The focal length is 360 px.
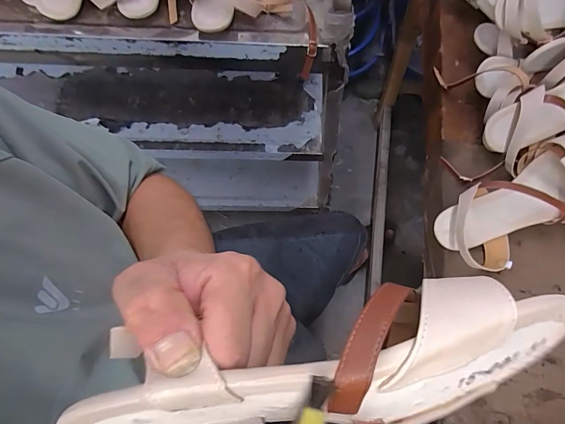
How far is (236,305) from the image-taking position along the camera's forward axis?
158mm

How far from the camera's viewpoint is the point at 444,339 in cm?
12.2

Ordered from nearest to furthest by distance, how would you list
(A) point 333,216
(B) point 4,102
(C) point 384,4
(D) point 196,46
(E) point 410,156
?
(B) point 4,102 < (D) point 196,46 < (A) point 333,216 < (C) point 384,4 < (E) point 410,156

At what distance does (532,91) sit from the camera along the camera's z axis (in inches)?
15.38

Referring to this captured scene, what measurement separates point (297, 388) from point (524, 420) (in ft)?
1.18

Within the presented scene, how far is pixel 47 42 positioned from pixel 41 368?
1.607 feet

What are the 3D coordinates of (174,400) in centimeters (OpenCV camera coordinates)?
(-4.2, 7.6, 14.7)

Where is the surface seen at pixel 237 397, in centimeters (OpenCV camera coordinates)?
(-1.7, 7.5, 14.5)

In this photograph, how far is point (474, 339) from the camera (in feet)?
0.41

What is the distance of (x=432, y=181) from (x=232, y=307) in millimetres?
409

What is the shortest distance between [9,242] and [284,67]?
17.07 inches

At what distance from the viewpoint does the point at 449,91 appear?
508mm

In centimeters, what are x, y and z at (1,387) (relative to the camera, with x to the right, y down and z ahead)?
(-15.6, 10.0, 22.2)

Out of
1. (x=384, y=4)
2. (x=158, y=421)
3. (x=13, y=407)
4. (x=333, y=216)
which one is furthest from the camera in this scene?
(x=384, y=4)

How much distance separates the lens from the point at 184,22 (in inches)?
22.05

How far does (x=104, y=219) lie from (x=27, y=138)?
2.92 inches

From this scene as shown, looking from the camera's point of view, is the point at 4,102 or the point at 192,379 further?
the point at 4,102

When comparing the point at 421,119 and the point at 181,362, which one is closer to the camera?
the point at 181,362

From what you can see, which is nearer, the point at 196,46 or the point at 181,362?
the point at 181,362

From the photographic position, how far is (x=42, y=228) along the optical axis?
0.26 metres

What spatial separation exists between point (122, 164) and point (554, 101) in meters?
0.46

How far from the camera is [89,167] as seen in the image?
1.023ft

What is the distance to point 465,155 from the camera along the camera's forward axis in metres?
0.47
